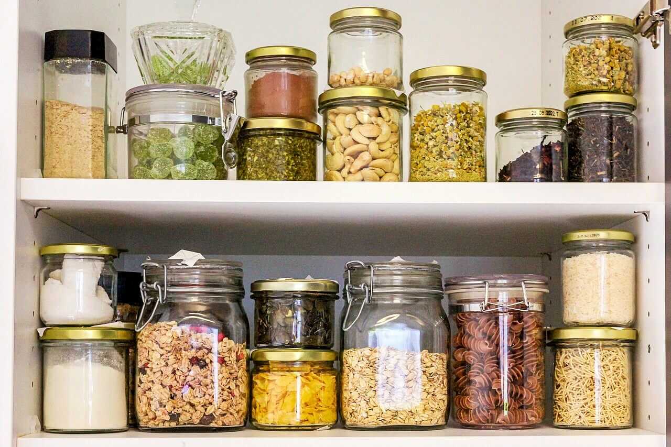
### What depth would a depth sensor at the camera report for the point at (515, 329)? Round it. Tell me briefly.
Roughly 114 cm.

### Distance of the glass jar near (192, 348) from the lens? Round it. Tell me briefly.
Its depth is about 111 cm.

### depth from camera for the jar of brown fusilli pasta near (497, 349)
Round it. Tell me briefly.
Approximately 114 cm.

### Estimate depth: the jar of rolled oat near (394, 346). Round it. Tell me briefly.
It's 113 cm away.

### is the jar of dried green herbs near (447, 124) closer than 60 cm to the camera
no

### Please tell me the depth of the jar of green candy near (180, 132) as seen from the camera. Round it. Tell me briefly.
114 cm from the camera.

